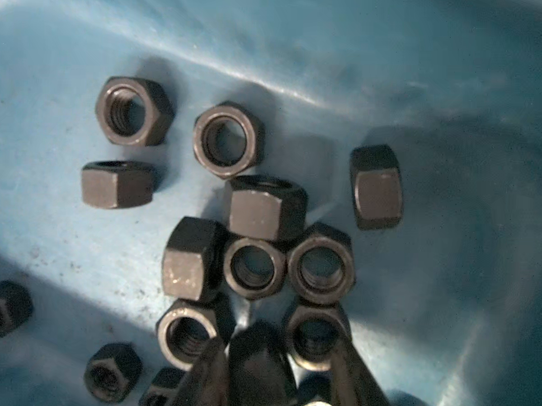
Suppose the lens faces south horizontally: is the black nut near (112,371) more to the east or west of the image centre? -> East.
Which is safer from a crop that removes the bottom part of the photo, the neighbour nut near (134,107) or the black nut near (112,371)? -> The neighbour nut.
If you convert top-origin pixel y to y-up coordinates using y' = height - y, which has the smaller y', the neighbour nut near (134,107) or the black nut near (112,371)? -> The black nut.
For 'the gripper does not have the black nut near (112,371) on its ___ side' to be accurate in the camera view, which word goes in the blank, right or left? -> Right.
